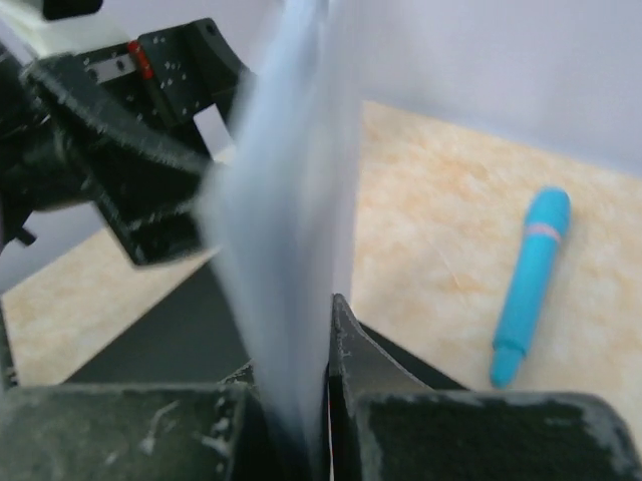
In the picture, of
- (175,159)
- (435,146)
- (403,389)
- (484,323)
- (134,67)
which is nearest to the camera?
(403,389)

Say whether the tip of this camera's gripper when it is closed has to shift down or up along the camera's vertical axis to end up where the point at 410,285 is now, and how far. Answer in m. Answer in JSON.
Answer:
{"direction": "down", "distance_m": 0.029}

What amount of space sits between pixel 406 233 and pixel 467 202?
0.296 feet

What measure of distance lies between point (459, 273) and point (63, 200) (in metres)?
0.38

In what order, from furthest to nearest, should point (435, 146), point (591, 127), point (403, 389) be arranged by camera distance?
point (435, 146)
point (591, 127)
point (403, 389)

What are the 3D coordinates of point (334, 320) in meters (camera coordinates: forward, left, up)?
(0.117, -0.004, -0.022)

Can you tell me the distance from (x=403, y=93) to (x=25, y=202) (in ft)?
2.05

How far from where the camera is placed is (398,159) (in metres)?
0.66

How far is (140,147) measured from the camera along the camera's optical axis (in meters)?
0.18

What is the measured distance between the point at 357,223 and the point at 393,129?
22.9cm

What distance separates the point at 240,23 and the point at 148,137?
728 mm

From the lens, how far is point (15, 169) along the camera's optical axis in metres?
0.26

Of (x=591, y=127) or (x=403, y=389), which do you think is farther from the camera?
(x=591, y=127)

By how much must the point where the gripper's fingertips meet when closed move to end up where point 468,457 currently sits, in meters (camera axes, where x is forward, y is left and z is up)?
(-0.118, -0.009, 0.006)

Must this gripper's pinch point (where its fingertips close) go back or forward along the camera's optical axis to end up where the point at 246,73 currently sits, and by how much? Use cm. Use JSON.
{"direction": "forward", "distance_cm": 12.2}

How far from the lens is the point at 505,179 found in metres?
0.56

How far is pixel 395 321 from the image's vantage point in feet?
1.50

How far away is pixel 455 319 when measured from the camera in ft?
1.43

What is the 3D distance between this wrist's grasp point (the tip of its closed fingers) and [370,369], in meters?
0.07

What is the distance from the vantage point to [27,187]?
270mm

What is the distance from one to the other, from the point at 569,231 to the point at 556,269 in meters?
0.06

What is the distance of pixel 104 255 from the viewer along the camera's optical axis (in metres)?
0.71

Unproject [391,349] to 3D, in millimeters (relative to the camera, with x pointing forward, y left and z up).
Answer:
(435, -72, -110)

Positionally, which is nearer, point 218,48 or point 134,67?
point 134,67

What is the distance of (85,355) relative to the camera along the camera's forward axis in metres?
0.56

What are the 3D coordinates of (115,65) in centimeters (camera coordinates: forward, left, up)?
(22.8, 10.6, 9.1)
